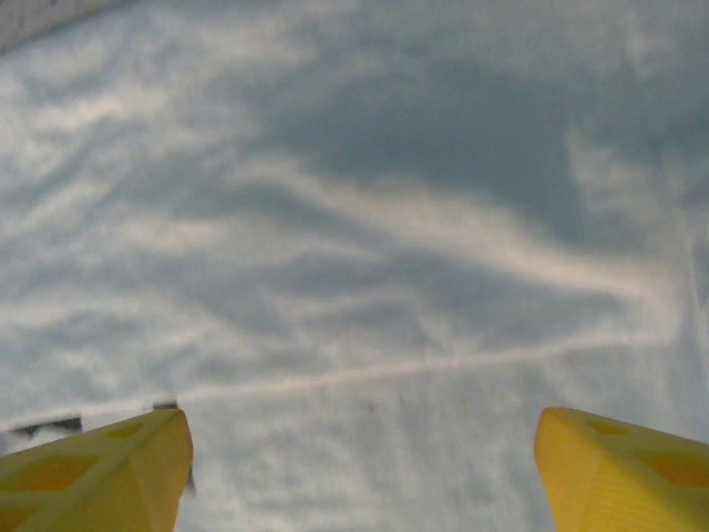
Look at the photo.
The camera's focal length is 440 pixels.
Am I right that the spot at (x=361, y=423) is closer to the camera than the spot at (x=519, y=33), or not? nope
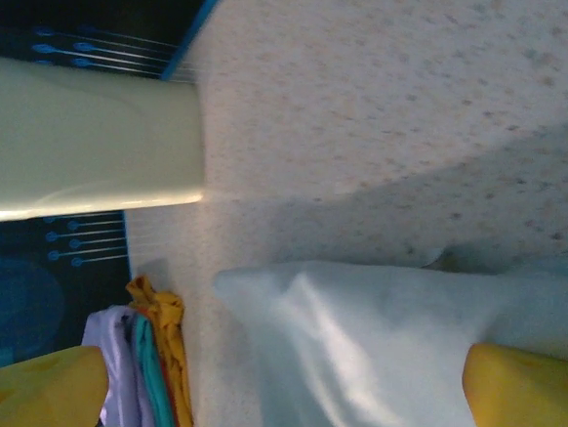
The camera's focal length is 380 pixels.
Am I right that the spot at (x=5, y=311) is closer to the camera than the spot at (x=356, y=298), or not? nope
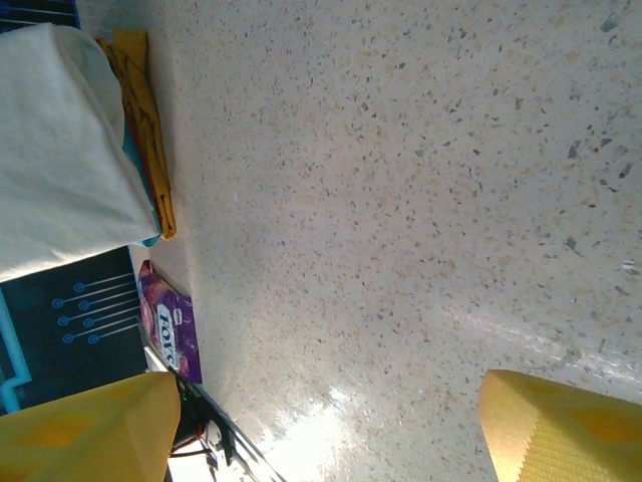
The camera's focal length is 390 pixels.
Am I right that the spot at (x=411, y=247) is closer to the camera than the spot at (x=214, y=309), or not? yep
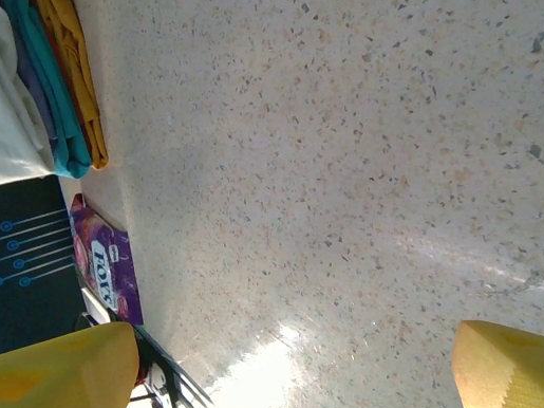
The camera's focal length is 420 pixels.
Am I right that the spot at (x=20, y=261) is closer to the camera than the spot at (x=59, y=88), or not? nope
